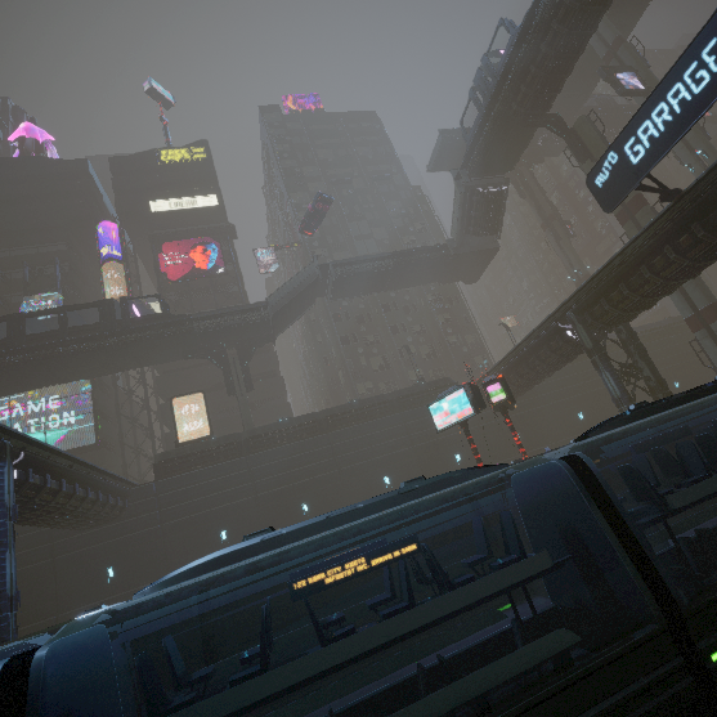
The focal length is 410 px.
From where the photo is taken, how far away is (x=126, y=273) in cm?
4697

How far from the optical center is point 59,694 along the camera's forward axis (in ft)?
16.9

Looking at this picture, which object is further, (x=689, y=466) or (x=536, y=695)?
(x=689, y=466)

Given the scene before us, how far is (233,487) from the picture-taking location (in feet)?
94.4

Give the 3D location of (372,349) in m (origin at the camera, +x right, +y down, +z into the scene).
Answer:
(1.71, -1.03, 47.37)

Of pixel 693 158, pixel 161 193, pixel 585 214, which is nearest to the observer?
pixel 693 158

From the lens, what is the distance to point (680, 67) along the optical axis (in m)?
12.9

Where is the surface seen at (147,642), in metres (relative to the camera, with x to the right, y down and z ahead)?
(-12.25, 16.58, 24.36)

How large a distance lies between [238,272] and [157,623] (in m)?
36.0

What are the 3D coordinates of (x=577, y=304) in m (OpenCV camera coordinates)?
(12.42, -3.06, 22.79)

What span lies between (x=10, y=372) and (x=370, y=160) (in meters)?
49.7

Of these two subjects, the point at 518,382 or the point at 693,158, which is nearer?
the point at 518,382

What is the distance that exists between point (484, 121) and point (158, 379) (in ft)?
123

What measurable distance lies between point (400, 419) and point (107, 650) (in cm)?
2679

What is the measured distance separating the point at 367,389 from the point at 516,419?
16.0 m

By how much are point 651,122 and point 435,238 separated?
4262 centimetres

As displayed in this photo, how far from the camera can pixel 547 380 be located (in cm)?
3586

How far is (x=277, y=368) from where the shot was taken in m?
45.7

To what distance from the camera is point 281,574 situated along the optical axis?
26.7 metres

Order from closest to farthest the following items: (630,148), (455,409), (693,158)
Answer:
(630,148), (455,409), (693,158)

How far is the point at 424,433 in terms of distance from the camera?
32.1 m

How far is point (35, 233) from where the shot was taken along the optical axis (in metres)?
47.7

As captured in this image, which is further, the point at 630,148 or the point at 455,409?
the point at 455,409
